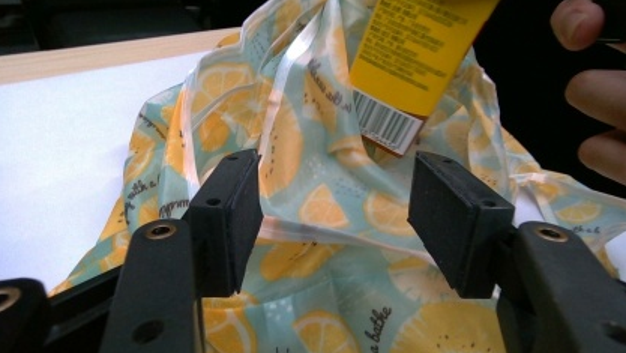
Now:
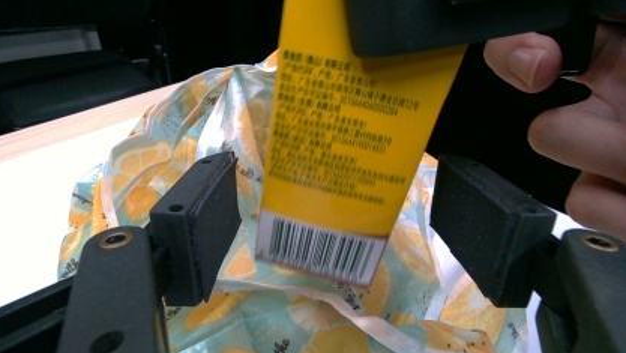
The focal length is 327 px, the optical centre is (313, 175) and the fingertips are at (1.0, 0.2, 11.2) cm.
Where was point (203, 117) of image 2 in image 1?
[289, 46]
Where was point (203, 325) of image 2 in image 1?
[287, 277]
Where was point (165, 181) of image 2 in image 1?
[235, 118]
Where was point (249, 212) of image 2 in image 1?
[328, 149]
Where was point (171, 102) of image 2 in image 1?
[265, 17]
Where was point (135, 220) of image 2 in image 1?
[206, 152]
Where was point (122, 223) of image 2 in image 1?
[195, 148]
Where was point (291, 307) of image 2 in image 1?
[394, 271]
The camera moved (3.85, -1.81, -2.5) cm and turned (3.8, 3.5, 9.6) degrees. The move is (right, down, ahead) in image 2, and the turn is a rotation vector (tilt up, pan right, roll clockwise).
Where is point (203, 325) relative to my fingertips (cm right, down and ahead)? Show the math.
Same point in image 1: (287, 277)
Lens distortion: small
With the camera's turn undone = (287, 277) rotated by (-3.8, -3.5, -9.6) degrees = (286, 307)
Shift in x = 286 - 203 = 83 px
Pixels from centre = 286 - 313 = -27 px
Depth = (focal length · move right - pixels from centre · move ahead) / shift = (327 · 3.85 - (-27) · (-2.5)) / 83 = (1258.95 - 67.5) / 83 = 1191.45 / 83 = 14.4 cm
Right of the camera = (x - centre x) · depth / focal length = (203 - 313) · 14.4 / 327 = -4.8 cm
Down from the camera = (y - centre y) · depth / focal length = (325 - 175) · 14.4 / 327 = 6.6 cm
From the fingertips = (right, down, depth) - fingertips = (-4.8, 6.6, 14.4) - (1.0, 0.2, 11.2) = (-5.8, 6.4, 3.2) cm
Between the fingers? no
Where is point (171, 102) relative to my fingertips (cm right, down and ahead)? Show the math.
Same point in image 1: (265, 17)
Lens distortion: small
With the camera's turn undone = (265, 17) rotated by (-3.8, -3.5, -9.6) degrees = (222, 53)
Shift in x = 222 - 171 = 51 px
Pixels from centre = 222 - 313 = -91 px
Depth = (focal length · move right - pixels from centre · move ahead) / shift = (327 · 3.85 - (-91) · (-2.5)) / 51 = (1258.95 - 227.5) / 51 = 1031.45 / 51 = 20.2 cm
Right of the camera = (x - centre x) · depth / focal length = (171 - 313) · 20.2 / 327 = -8.8 cm
Down from the camera = (y - centre y) · depth / focal length = (102 - 175) · 20.2 / 327 = -4.5 cm
From the fingertips = (right, down, depth) - fingertips = (-8.8, -4.5, 20.2) - (1.0, 0.2, 11.2) = (-9.8, -4.7, 9.0) cm
Between the fingers? no
